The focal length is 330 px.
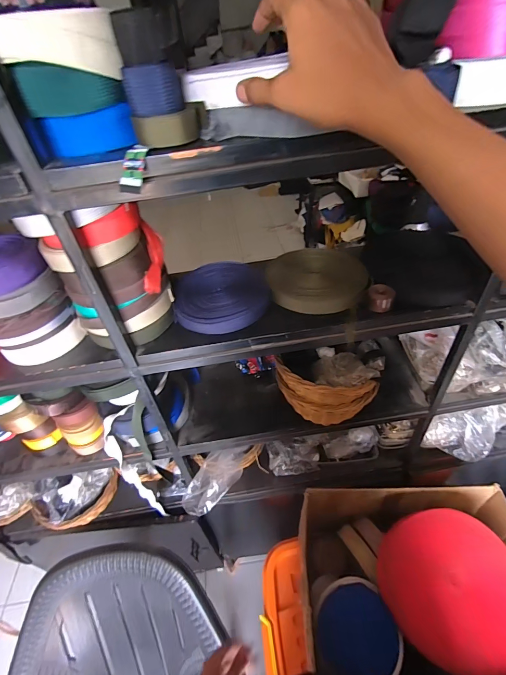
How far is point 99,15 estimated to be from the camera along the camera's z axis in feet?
0.945

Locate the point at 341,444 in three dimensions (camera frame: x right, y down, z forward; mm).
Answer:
(223, 269, 828)

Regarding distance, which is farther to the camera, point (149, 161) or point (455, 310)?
point (455, 310)

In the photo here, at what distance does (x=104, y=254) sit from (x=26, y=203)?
0.326 feet

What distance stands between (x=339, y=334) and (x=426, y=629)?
0.573 metres

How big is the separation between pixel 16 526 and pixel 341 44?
1203mm

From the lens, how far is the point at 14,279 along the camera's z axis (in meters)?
0.433

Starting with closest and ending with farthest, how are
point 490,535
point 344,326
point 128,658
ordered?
point 344,326 → point 490,535 → point 128,658

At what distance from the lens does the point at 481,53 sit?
1.107 feet

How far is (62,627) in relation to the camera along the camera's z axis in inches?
30.05

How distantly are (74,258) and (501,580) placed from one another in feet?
2.906

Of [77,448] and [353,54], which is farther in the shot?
[77,448]

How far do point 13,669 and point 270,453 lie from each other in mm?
750

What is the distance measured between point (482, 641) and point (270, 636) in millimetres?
493

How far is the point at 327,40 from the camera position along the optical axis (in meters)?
0.226

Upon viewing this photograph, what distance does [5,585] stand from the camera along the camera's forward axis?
1273 mm

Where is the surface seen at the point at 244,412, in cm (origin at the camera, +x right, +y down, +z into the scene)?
(-1.8, 16.6, 72.7)

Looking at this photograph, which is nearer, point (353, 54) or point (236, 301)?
point (353, 54)

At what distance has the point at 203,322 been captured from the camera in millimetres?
524

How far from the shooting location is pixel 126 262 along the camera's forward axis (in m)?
0.446

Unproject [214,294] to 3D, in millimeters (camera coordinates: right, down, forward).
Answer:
(-66, -74, 561)

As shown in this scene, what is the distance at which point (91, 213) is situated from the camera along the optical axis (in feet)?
1.269

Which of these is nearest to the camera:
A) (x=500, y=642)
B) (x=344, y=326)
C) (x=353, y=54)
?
(x=353, y=54)
